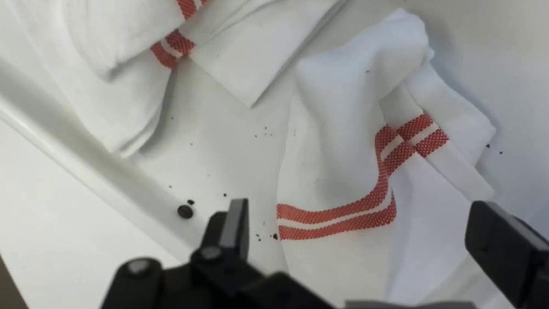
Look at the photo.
> How much farther from the viewer is the spot at pixel (100,273) than the smaller towel at (346,131), in inches? Format: JSON
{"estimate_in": 3.5}
> What's the range from the camera to the larger towel at (117,39), in inches? Format: JSON
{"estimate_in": 8.2}
> What's the camera depth reading for the spot at pixel (444,254), in inches? Format: JSON
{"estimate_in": 9.5}
> Estimate the camera's range to the spot at pixel (496,117). I need it in inches. Format: JSON
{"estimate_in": 10.1}
